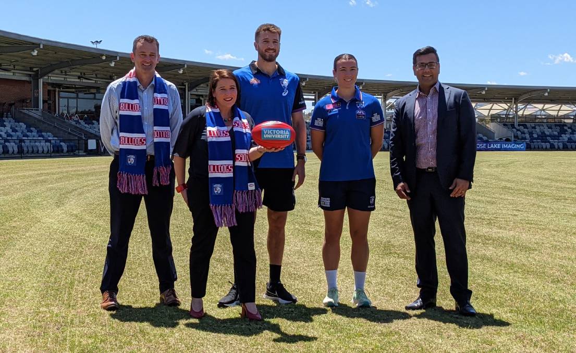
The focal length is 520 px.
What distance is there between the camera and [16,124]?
29.6 metres

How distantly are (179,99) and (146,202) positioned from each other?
3.04ft

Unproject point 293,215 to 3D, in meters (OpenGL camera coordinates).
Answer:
(0.10, -0.66, -8.72)

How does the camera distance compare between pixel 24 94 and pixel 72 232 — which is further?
pixel 24 94

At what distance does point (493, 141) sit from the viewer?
1823 inches

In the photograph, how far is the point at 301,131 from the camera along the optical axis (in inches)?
178

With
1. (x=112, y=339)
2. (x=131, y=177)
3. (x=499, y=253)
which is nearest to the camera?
(x=112, y=339)

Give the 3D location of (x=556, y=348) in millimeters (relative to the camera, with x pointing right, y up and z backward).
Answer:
(1686, -1077, -3258)

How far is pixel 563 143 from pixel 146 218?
5035 cm

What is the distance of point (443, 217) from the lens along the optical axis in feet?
13.6

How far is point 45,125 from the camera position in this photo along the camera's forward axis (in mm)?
31297

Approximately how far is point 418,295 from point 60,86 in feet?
135

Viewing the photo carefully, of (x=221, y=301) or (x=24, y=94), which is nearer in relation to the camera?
(x=221, y=301)

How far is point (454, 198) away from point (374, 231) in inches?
128

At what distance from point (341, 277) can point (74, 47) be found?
28401 mm

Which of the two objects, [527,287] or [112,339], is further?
[527,287]

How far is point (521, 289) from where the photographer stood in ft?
15.0

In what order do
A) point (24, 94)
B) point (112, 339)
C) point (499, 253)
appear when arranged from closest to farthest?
1. point (112, 339)
2. point (499, 253)
3. point (24, 94)

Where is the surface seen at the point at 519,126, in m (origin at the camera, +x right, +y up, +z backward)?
(26.26, 5.69, -58.81)

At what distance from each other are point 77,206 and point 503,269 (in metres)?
6.96

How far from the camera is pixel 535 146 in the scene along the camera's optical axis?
160ft

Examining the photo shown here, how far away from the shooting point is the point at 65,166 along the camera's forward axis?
713 inches

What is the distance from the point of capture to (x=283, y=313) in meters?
4.02
